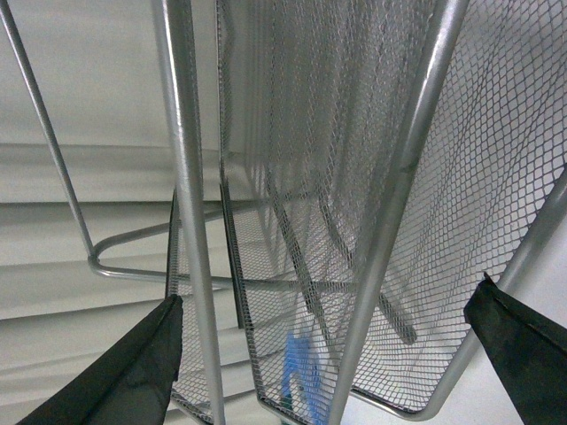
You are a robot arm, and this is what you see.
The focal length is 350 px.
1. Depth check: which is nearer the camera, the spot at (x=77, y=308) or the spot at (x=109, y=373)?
The spot at (x=109, y=373).
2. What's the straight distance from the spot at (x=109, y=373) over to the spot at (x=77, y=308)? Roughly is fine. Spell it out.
Five hundred ten millimetres.
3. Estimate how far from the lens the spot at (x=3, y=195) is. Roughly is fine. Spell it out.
Three hundred eighty-four millimetres.
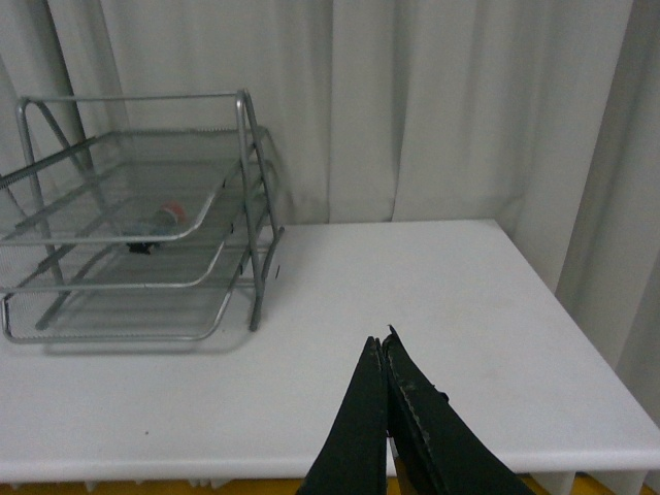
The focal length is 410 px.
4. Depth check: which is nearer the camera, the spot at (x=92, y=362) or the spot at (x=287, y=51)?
The spot at (x=92, y=362).
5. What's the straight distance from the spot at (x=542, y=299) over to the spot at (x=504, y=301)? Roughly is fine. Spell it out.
Fifty-three millimetres.
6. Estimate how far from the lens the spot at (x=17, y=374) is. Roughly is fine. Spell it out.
Four hundred fifty-eight millimetres.
